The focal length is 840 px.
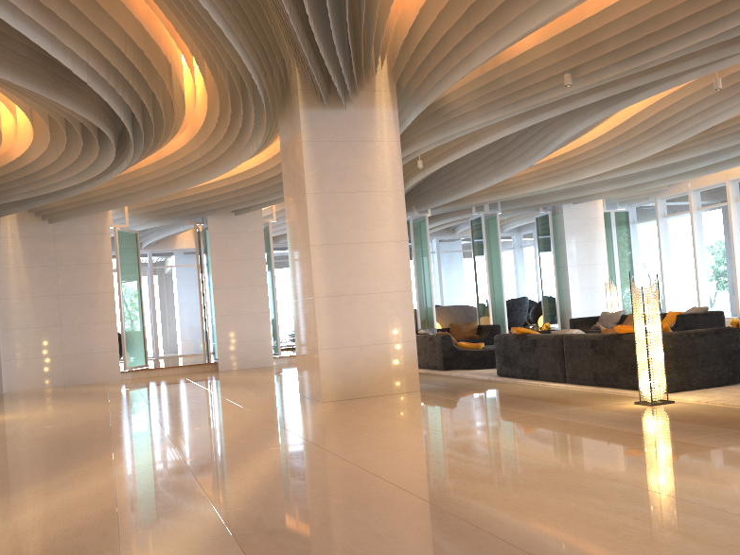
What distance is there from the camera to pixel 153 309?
26.0 metres

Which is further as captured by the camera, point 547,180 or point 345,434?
point 547,180

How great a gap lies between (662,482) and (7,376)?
16634 mm

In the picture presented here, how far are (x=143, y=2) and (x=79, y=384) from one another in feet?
39.6

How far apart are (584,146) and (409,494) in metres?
12.9

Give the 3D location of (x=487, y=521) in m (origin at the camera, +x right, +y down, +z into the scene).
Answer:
(0.54, 1.12, 3.79)

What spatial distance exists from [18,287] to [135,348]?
2.77m

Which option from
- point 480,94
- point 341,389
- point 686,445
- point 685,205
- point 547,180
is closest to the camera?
point 686,445

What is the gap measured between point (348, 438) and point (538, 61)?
5445mm

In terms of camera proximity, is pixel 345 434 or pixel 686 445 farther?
pixel 345 434

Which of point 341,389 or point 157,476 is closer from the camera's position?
point 157,476

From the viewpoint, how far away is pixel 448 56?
9172 mm

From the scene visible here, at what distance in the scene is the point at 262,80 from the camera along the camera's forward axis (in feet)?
29.9

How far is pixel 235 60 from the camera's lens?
8.47 m

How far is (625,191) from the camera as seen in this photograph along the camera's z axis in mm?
20292

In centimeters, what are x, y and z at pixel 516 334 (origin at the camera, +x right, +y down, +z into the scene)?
(191, 74, 1088)

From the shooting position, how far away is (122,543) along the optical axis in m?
4.02

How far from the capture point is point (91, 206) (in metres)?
17.4

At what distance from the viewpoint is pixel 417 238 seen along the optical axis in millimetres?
21722

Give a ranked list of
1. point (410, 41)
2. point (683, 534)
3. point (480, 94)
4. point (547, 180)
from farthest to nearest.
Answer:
point (547, 180) > point (480, 94) > point (410, 41) > point (683, 534)

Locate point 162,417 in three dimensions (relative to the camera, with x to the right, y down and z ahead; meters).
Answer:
(-2.40, 1.62, 9.83)

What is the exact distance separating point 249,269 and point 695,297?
1125 cm

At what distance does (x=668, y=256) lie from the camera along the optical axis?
2203 cm
